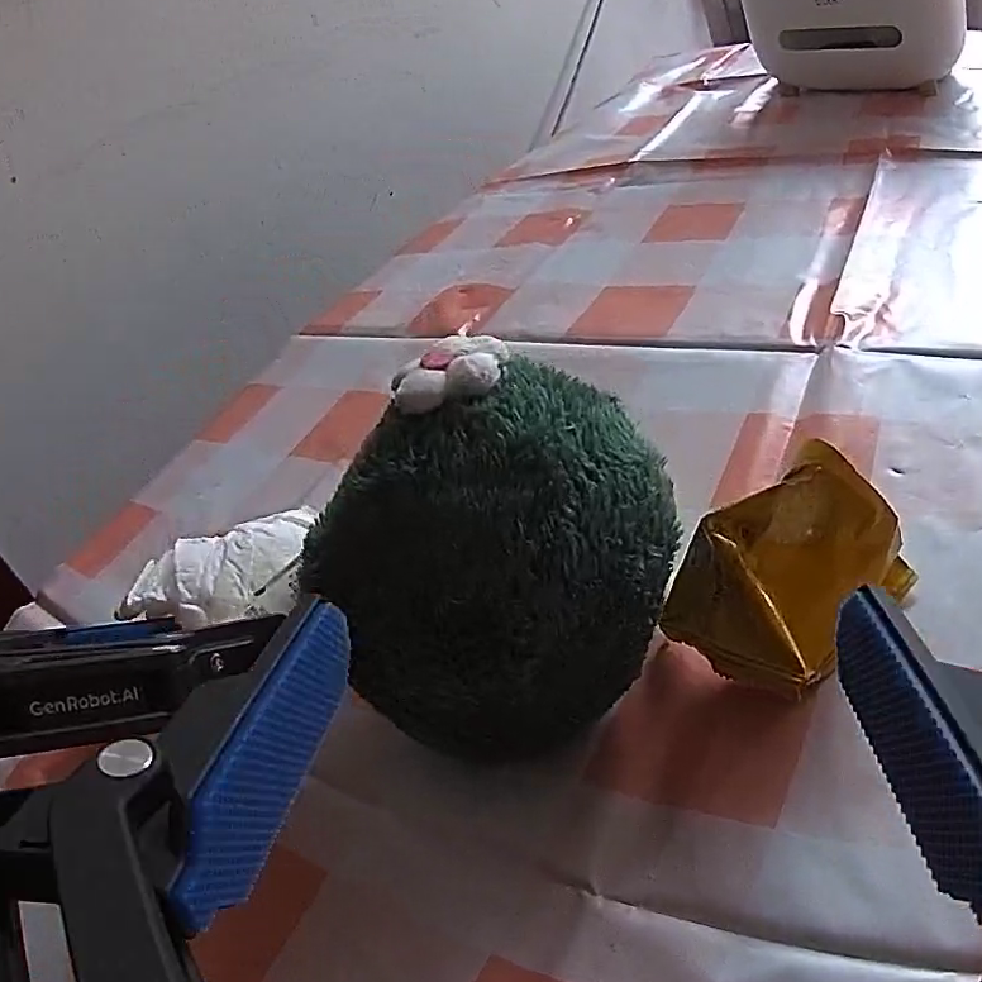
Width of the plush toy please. ~8.8 cm
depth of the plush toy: ~17.4 cm
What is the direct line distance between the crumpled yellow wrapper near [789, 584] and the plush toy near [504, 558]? ~8.1 cm
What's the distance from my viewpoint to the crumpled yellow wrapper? ~20.4 cm
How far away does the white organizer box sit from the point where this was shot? ~58.3 cm
